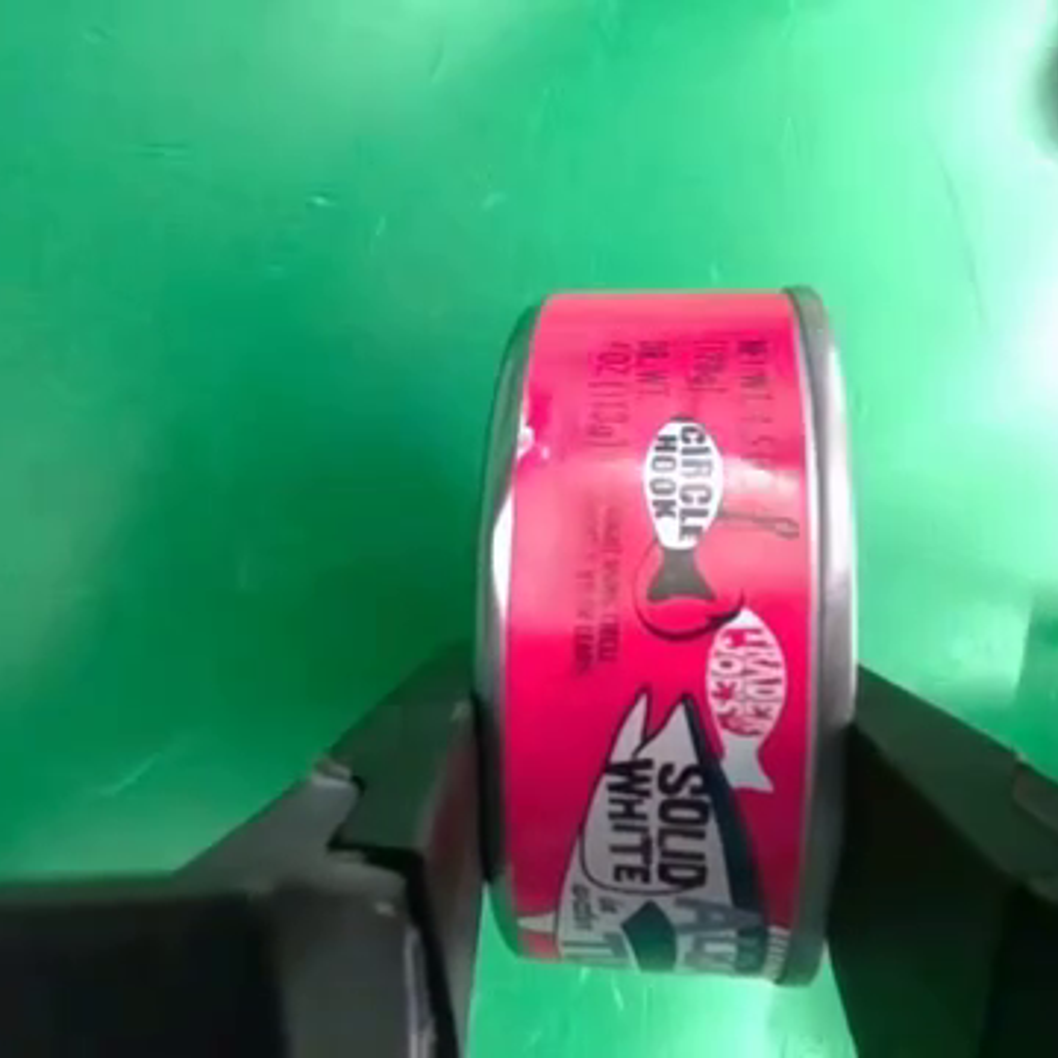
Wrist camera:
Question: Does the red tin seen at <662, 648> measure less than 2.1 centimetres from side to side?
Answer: nope

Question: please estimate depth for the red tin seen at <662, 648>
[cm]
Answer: Depth: 8.5 centimetres.

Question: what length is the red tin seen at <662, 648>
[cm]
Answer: around 6.9 centimetres

